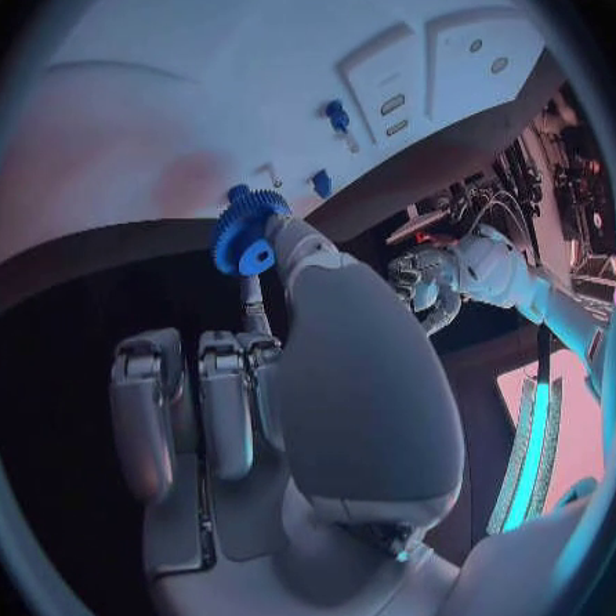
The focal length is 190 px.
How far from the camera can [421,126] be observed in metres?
0.154

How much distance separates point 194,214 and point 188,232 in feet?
0.117

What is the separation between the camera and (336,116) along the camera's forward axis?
0.112 metres

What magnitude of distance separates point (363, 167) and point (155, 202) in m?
0.245

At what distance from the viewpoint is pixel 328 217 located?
1.241ft

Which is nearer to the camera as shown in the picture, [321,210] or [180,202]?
[180,202]

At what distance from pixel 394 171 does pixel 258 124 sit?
25.4 cm

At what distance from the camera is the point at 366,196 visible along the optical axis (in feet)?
1.121

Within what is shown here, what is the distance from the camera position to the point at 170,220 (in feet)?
0.486

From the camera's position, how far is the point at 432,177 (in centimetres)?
34.7

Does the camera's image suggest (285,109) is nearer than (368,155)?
Yes

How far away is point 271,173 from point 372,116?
102mm

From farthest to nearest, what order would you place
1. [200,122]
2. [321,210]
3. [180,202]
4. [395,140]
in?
[321,210]
[395,140]
[180,202]
[200,122]

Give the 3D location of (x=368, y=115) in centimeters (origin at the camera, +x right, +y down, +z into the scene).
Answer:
(5.2, -12.9, 12.1)

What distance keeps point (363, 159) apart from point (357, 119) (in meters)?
0.078

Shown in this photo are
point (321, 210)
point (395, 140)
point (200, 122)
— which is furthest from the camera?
point (321, 210)

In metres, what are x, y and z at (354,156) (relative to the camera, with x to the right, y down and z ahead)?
(0.056, -0.143, 0.190)

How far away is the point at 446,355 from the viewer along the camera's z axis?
2.461m

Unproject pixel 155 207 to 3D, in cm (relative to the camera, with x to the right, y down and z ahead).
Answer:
(-12.7, -6.9, 11.6)

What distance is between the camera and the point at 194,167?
0.355 feet

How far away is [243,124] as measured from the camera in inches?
3.87

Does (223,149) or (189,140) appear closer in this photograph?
(189,140)
